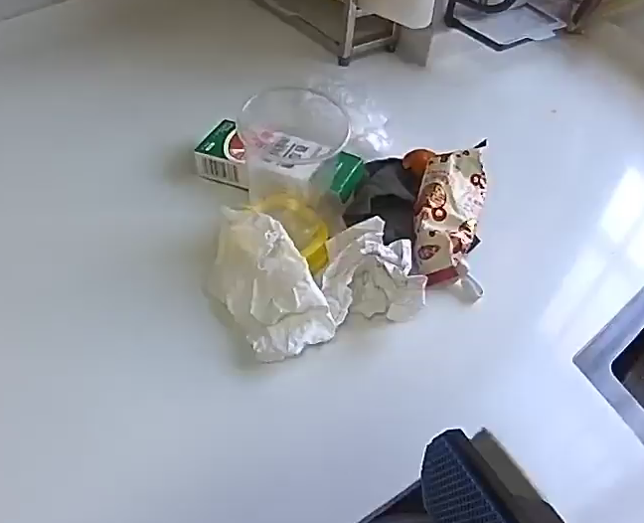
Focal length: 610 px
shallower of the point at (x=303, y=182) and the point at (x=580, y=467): The point at (x=580, y=467)
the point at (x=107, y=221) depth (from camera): 44 centimeters
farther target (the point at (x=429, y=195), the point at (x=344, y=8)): The point at (x=344, y=8)
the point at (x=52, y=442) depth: 32 centimeters
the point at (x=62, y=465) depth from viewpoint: 31 centimeters
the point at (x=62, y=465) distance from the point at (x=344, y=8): 49 centimeters
